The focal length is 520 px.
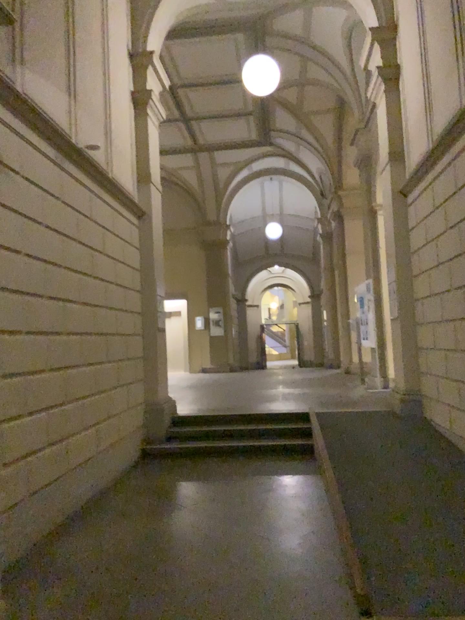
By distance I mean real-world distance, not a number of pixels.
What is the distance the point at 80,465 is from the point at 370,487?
2.38 metres

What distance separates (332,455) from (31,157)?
355 centimetres

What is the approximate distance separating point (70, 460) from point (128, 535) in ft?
3.04

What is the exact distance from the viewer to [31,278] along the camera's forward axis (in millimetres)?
3674

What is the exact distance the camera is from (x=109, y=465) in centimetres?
499

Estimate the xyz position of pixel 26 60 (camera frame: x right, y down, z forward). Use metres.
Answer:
(-1.55, -1.83, 3.91)

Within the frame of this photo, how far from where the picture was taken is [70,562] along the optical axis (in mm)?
3174

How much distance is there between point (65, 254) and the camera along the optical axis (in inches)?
167

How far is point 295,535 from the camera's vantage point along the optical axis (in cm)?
344

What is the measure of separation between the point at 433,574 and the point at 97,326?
3.40m

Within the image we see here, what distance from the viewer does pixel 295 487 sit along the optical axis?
4.46 metres

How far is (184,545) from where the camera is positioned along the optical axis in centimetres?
336

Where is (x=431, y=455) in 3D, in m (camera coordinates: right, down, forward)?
(1.71, 1.30, 4.43)

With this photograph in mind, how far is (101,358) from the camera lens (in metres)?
4.99

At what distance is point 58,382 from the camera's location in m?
4.03

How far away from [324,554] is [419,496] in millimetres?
952

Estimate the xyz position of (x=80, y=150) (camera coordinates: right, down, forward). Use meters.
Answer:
(-1.39, -1.40, 4.73)
